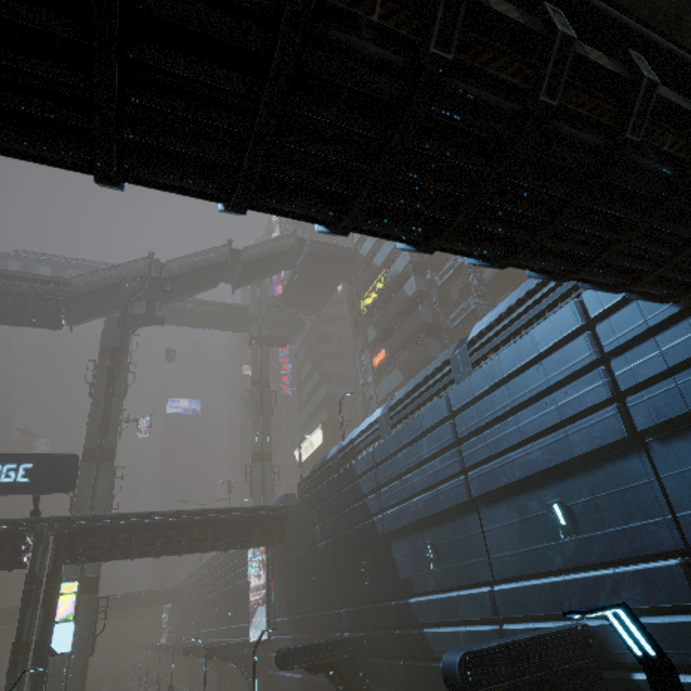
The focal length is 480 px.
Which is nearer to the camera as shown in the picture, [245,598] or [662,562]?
[662,562]

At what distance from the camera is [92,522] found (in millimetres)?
27007

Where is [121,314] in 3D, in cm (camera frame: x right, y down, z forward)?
(-1701, -244, 3764)

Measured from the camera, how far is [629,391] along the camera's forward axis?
1000 centimetres

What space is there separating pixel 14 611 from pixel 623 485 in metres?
81.8

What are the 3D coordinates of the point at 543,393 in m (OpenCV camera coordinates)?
(5.26, 1.25, 12.25)

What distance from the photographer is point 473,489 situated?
47.3 feet

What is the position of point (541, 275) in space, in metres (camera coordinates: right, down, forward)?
(3.41, -1.21, 7.98)

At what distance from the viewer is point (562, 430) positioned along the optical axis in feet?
37.8

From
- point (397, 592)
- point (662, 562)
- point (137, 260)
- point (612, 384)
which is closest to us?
point (662, 562)

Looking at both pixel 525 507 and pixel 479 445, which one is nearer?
pixel 525 507

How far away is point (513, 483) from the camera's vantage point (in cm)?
1294

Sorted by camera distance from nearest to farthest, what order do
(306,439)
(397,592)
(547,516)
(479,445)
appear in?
1. (547,516)
2. (479,445)
3. (397,592)
4. (306,439)

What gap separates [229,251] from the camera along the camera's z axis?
44318 mm

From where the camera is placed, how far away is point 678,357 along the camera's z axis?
902cm

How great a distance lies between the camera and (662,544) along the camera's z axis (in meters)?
9.22

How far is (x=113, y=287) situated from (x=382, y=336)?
2273cm

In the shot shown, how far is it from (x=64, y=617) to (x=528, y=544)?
2429cm

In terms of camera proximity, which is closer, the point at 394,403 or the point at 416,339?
the point at 394,403

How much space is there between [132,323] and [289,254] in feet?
53.2

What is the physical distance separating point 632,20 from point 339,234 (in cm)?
473

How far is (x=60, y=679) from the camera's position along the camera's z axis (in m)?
31.2

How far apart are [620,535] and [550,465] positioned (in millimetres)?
2170
